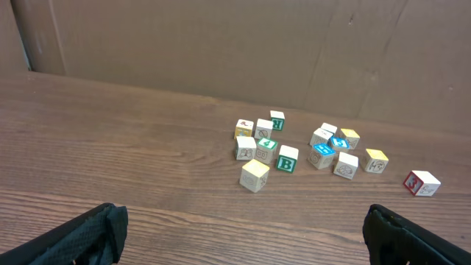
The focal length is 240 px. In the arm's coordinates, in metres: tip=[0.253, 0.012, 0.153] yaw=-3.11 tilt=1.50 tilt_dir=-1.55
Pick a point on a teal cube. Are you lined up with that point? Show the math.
Teal cube: at (266, 149)
Spot straight below the gripper: below the image
Error right in the image ≈ 0.071 m
Error up in the image ≈ 0.261 m
Image right, in the arm's axes = (cos(yaw), sin(yaw)) = (cos(-3.11), sin(-3.11)) = (-1.000, -0.032)
Image up, in the arm's axes = (-sin(yaw), cos(yaw)) = (0.032, -1.000)
Move = error right × image right + error up × image up = 0.071 × (-1.000, -0.032) + 0.261 × (0.032, -1.000) = (-0.063, -0.263) m
New position = tip + move = (0.253, 0.012) + (-0.063, -0.263) = (0.190, -0.251) m
Distance to move = √((-0.063)² + (-0.263)²) = 0.270 m
Lined up (within 0.02 m)? 0.270 ≥ 0.02, so no
